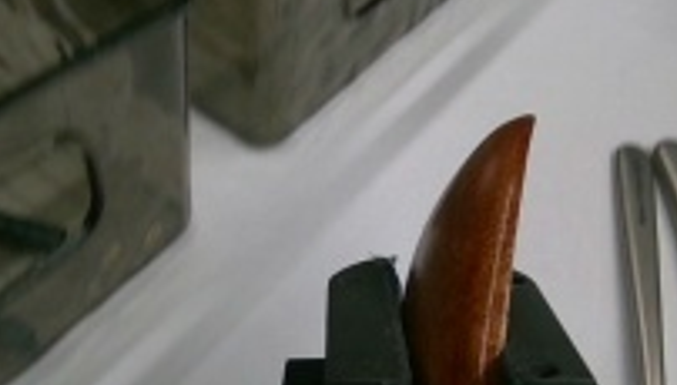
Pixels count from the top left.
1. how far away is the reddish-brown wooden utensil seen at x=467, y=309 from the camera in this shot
approximately 8.2 centimetres
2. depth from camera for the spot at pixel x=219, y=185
approximately 22.6 centimetres
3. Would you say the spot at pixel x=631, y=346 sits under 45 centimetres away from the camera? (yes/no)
yes
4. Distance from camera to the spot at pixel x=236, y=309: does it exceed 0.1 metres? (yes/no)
yes
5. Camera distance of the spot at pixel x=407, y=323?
approximately 9.0 centimetres
